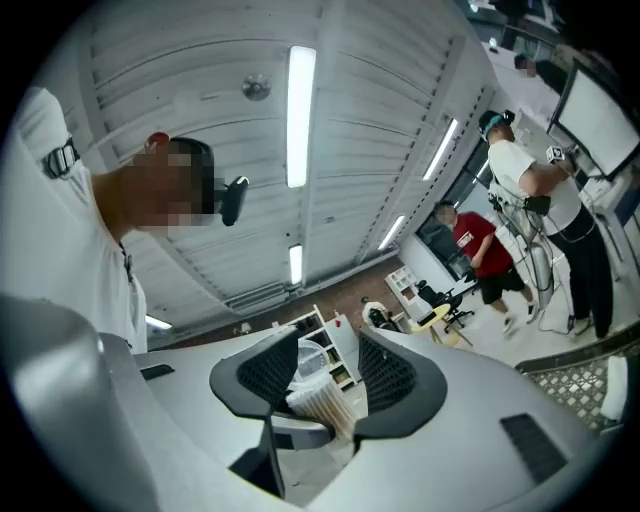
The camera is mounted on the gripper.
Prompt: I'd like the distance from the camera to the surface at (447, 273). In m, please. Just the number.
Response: 3.95

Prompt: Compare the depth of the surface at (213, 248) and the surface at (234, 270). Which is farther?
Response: surface at (234, 270)

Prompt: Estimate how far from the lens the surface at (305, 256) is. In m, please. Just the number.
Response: 2.80

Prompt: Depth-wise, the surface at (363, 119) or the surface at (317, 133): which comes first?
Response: surface at (317, 133)

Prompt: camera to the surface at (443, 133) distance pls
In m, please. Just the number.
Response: 2.01

